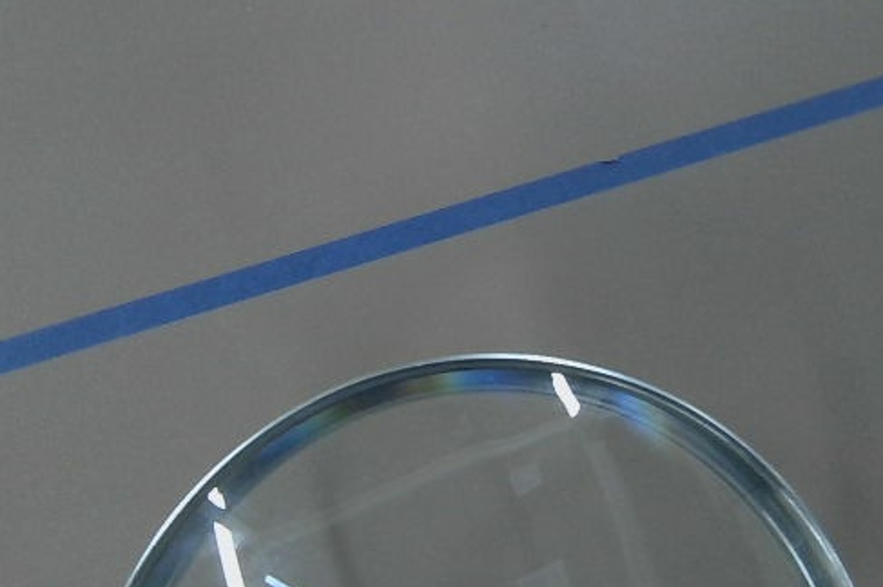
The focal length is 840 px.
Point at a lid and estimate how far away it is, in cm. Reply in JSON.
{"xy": [477, 553], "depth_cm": 24.6}
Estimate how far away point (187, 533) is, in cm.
21.0
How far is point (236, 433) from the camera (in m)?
0.260
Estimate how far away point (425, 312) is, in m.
0.268
